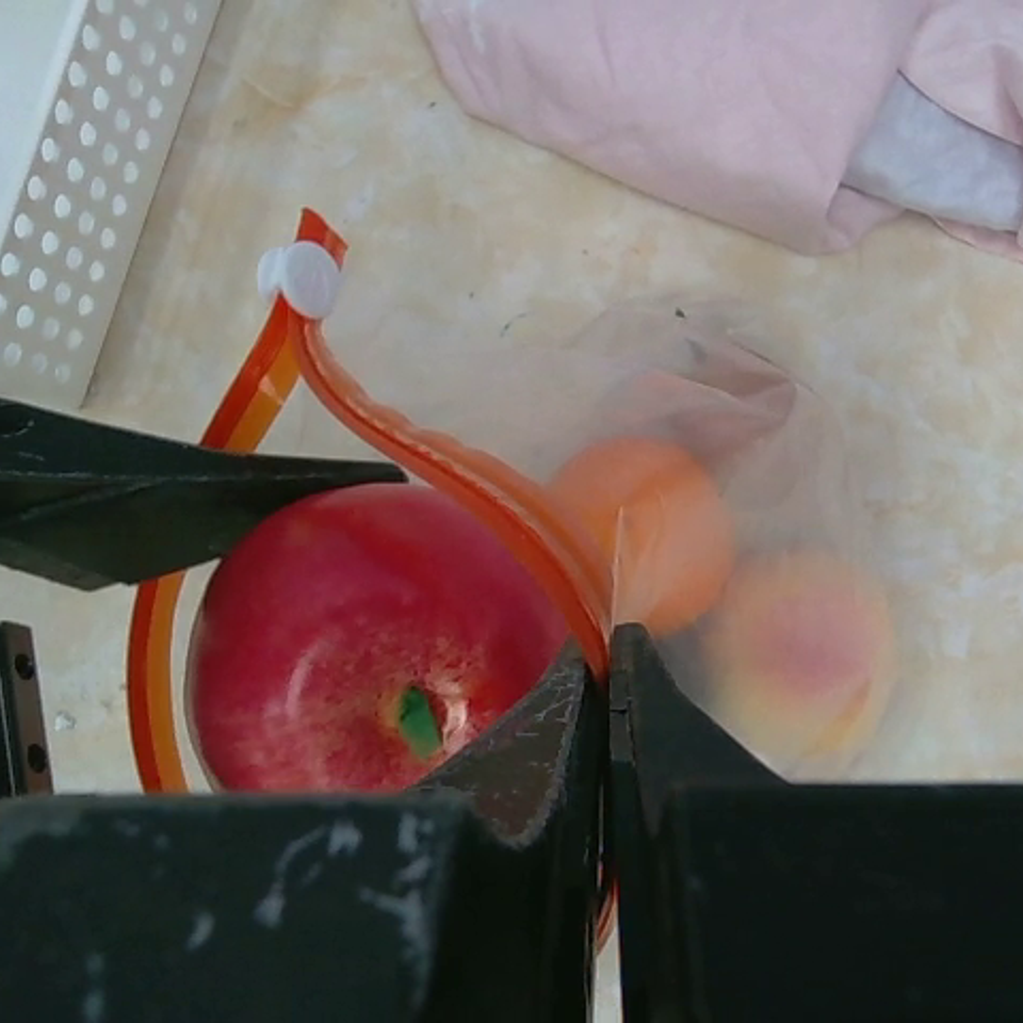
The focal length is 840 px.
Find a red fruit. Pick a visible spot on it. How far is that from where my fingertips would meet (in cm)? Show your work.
Where the fingertips would meet: pixel (611, 632), depth ≈ 14.9 cm
Red fruit: pixel (369, 627), depth ≈ 14.6 cm
Ahead = object depth − fingertip depth = 14.6 − 14.9 = -0.3 cm
Right of the fingertips ≈ -4.2 cm
Down from the fingertips ≈ -0.1 cm
Straight-line distance = √(ahead² + right² + down²) = √((-0.3)² + (-4.2)² + (-0.1)²) = 4.2 cm
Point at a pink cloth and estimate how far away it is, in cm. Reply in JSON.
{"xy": [729, 107], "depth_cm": 32.4}
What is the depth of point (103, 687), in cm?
35.6
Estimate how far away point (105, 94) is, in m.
0.314
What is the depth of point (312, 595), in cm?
14.7
